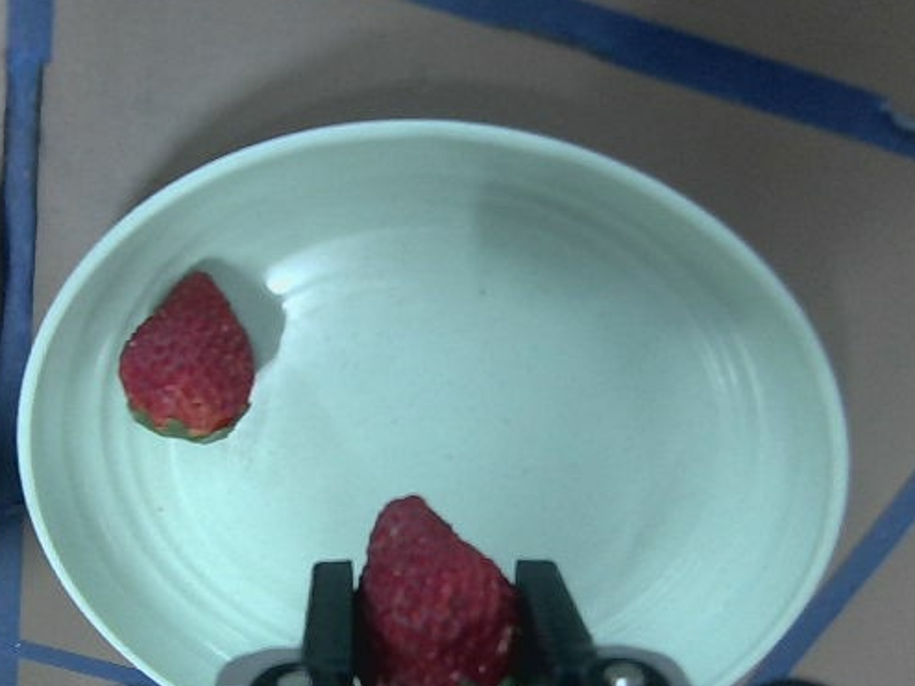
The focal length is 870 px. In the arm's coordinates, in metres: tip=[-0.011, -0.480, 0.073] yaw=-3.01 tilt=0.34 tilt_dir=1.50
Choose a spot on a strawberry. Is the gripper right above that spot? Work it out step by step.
Strawberry: pixel (185, 365)
Spot straight below the gripper: (437, 610)
Error right in the image ≈ -0.056 m
Error up in the image ≈ 0.026 m
Image right, in the arm's axes = (cos(yaw), sin(yaw)) = (cos(-3.01), sin(-3.01)) = (-0.991, -0.131)
Image up, in the arm's axes = (-sin(yaw), cos(yaw)) = (0.131, -0.991)
Move = error right × image right + error up × image up = -0.056 × (-0.991, -0.131) + 0.026 × (0.131, -0.991) = (0.059, -0.018) m
Goal = tip + move = (-0.011, -0.480) + (0.059, -0.018) = (0.048, -0.498) m
Distance to move = √(0.059² + (-0.018)²) = 0.062 m
Lined up (within 0.02 m)? 0.062 ≥ 0.02, so no
